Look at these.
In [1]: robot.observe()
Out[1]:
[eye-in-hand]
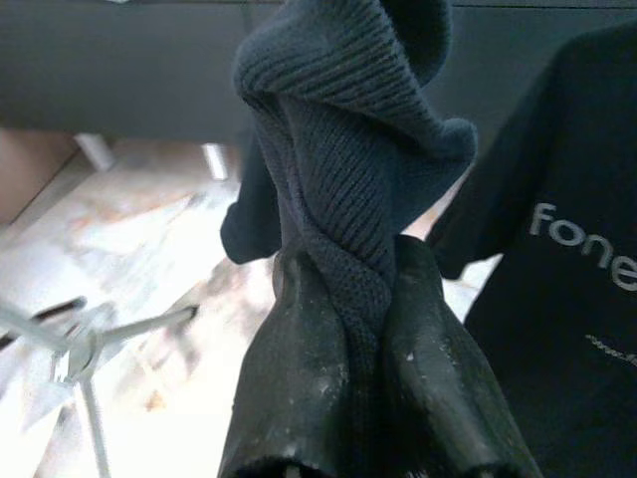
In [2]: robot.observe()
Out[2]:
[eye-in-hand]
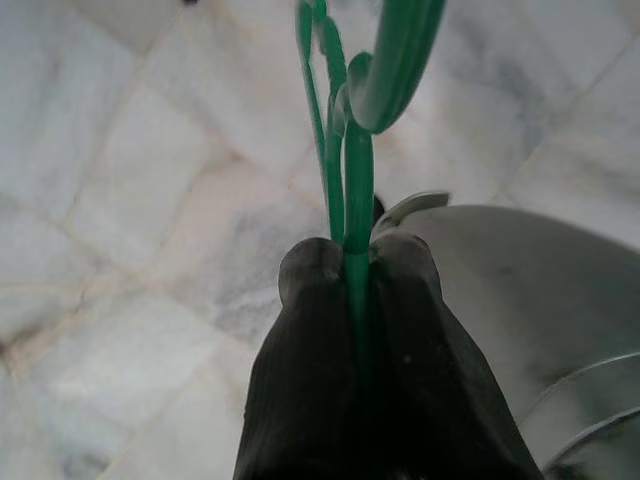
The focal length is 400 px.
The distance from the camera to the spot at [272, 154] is 60.8 centimetres.
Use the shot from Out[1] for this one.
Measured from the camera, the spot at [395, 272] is 7.0 centimetres away.
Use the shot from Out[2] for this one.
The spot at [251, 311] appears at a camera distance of 64.1 centimetres.
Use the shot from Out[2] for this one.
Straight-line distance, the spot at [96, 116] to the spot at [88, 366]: 40.0 centimetres.
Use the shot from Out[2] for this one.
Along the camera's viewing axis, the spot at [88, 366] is 65.3 centimetres out.
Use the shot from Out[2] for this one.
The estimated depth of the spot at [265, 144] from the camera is 60.6 centimetres.
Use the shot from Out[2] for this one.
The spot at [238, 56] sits 58.9 centimetres from the camera.
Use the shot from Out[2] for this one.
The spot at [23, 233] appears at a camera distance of 62.4 centimetres.
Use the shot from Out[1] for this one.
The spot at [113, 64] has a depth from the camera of 83.9 centimetres.
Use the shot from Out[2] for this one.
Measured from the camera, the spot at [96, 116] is 60.1 centimetres away.
